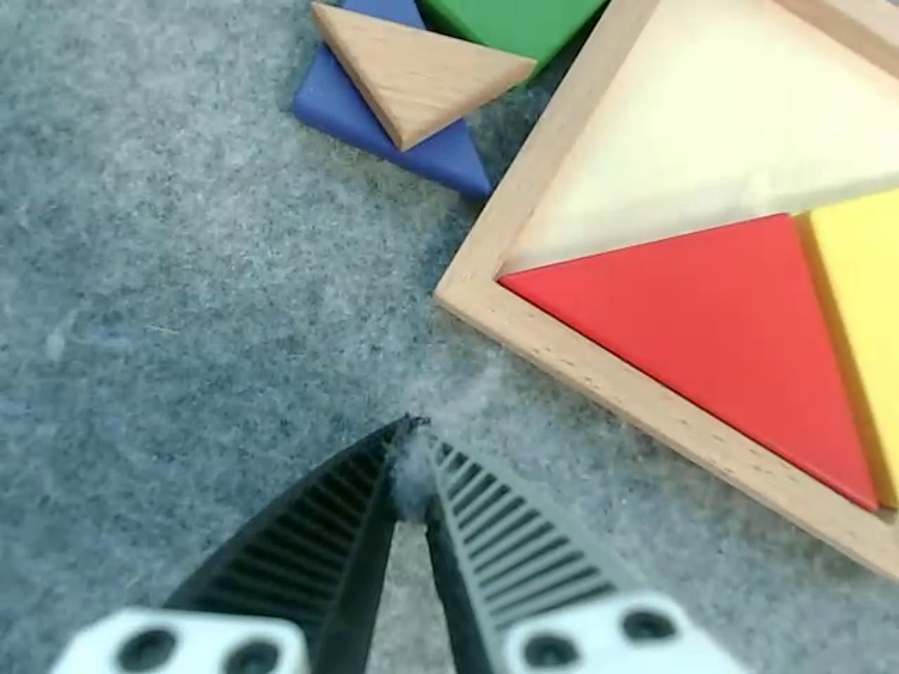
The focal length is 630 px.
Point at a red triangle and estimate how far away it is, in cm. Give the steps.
Position in the image: (717, 323)
Edges: (686, 397), (794, 221)
Size in pixels = √((794 − 686)² + (397 − 221)²) = 206 px
Real size ≈ 4.8 cm
Depth = focal length × real size / size in pixels = 630 × 4.8 / 206 = 14.7 cm
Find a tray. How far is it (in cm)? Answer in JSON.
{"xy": [562, 339], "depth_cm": 13.6}
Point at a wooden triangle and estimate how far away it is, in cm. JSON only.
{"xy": [409, 72], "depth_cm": 13.3}
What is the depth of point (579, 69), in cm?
14.6
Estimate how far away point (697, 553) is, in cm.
14.0
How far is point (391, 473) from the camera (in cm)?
11.3
